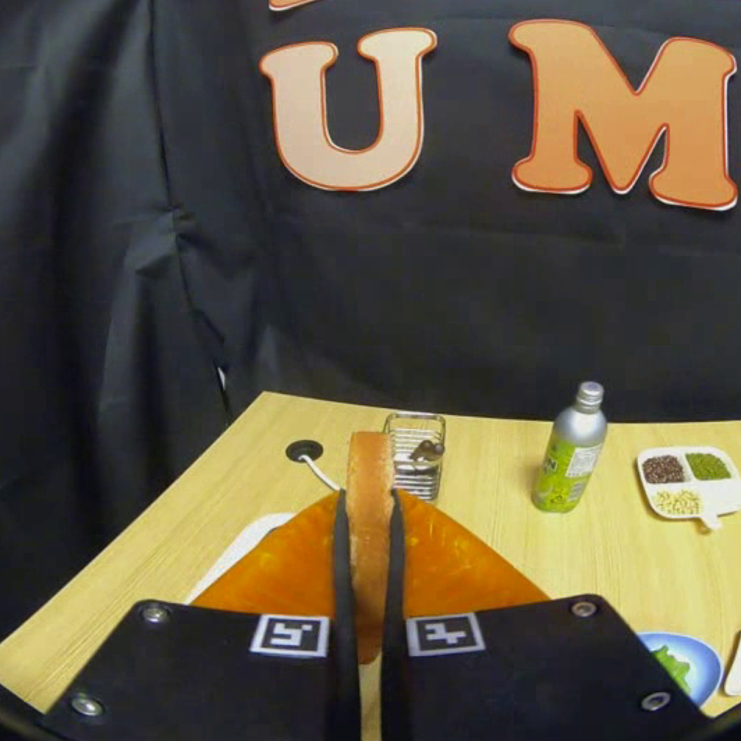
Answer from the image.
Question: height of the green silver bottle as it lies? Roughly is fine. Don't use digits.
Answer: twenty centimetres

